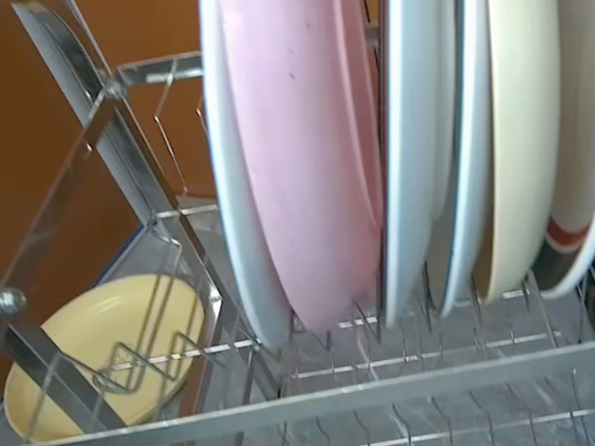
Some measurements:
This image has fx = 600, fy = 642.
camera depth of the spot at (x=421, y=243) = 19 cm
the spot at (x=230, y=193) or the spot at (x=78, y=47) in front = The spot at (x=230, y=193)
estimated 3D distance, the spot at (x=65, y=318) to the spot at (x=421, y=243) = 63 cm
